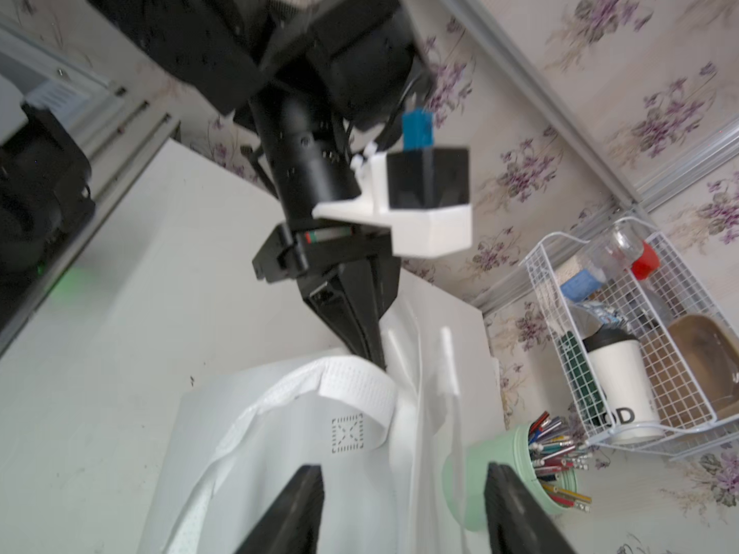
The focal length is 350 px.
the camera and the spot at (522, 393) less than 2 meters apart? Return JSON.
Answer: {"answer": true}
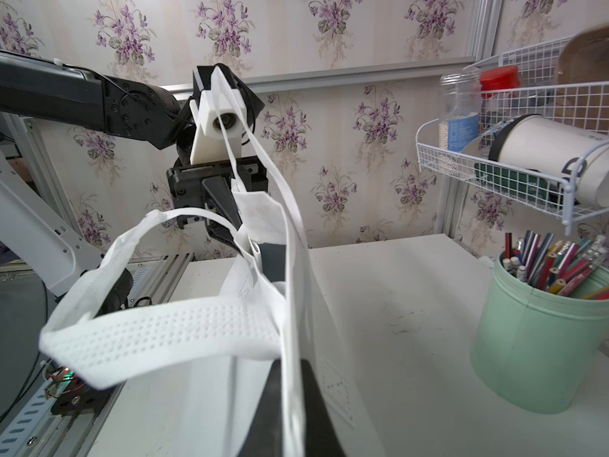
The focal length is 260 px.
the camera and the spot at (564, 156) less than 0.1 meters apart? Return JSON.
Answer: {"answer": false}
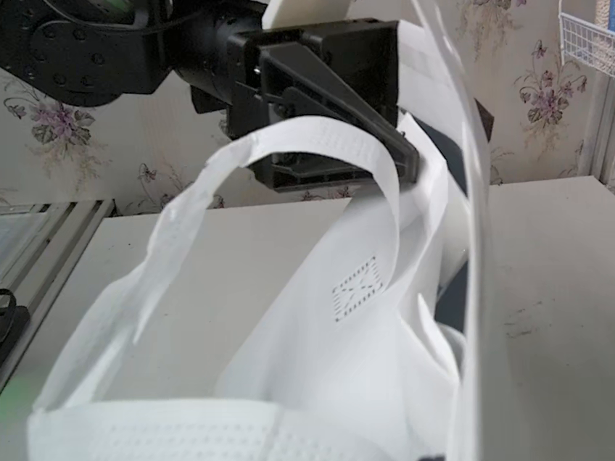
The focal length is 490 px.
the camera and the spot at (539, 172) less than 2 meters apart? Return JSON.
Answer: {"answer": true}
